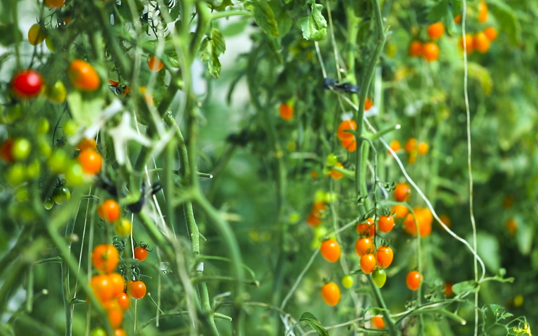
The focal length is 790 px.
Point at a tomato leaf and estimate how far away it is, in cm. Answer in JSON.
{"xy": [213, 51], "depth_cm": 89.8}
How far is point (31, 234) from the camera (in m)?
0.715
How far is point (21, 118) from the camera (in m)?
0.695
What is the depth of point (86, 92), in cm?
69.7
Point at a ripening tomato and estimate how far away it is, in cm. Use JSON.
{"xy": [84, 76], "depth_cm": 67.4}
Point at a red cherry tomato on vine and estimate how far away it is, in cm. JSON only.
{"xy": [27, 84], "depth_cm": 66.7}
